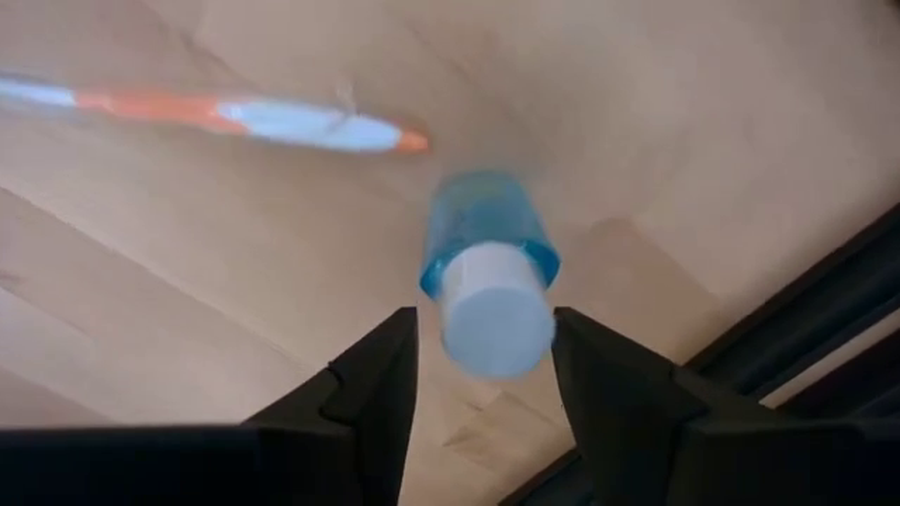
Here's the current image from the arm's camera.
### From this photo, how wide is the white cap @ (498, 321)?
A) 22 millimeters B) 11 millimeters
A) 22 millimeters

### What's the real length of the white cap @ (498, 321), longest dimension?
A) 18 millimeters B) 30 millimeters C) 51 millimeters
B) 30 millimeters

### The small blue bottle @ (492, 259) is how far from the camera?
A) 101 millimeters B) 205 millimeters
A) 101 millimeters

